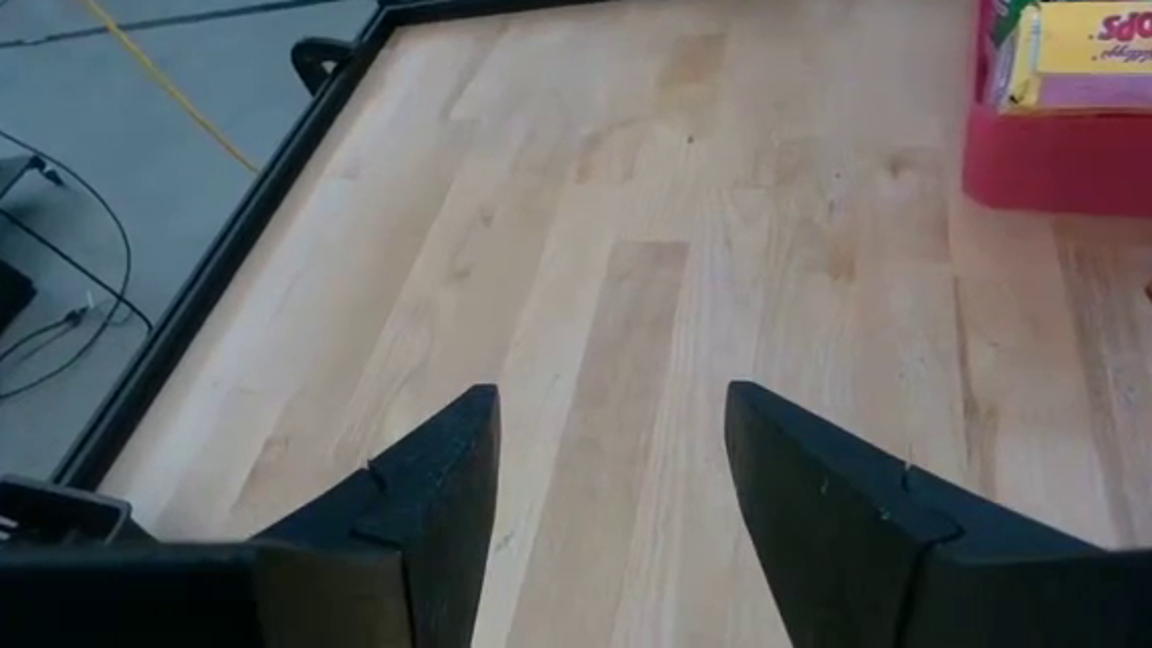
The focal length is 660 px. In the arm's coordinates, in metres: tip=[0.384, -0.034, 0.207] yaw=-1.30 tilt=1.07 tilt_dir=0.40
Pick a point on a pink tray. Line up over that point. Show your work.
Pink tray: at (1100, 164)
Going straight down, the gripper lands: below the image
Error right in the image: about 0.221 m
Error up in the image: about 0.189 m
Image right, in the arm's axes = (cos(yaw), sin(yaw)) = (cos(-1.30), sin(-1.30)) = (0.267, -0.964)
Image up, in the arm's axes = (-sin(yaw), cos(yaw)) = (0.964, 0.267)
Move = error right * image right + error up * image up = 0.221 * (0.267, -0.964) + 0.189 * (0.964, 0.267) = (0.241, -0.163) m
Target = tip + move = (0.384, -0.034) + (0.241, -0.163) = (0.625, -0.197) m
Distance to move = sqrt(0.241^2 + (-0.163)^2) = 0.291 m
Already lined up (within 0.02 m)? 0.291 >= 0.02, so no
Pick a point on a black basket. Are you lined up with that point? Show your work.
Black basket: at (33, 513)
Going straight down, the gripper lands: below the image
Error right in the image: about -0.363 m
Error up in the image: about 0.087 m
Image right, in the arm's axes = (cos(yaw), sin(yaw)) = (cos(-1.30), sin(-1.30)) = (0.267, -0.964)
Image up, in the arm's axes = (-sin(yaw), cos(yaw)) = (0.964, 0.267)
Move = error right * image right + error up * image up = -0.363 * (0.267, -0.964) + 0.087 * (0.964, 0.267) = (-0.013, 0.373) m
Target = tip + move = (0.384, -0.034) + (-0.013, 0.373) = (0.371, 0.339) m
Distance to move = sqrt((-0.013)^2 + 0.373^2) = 0.373 m
Lined up (within 0.02 m)? 0.373 >= 0.02, so no
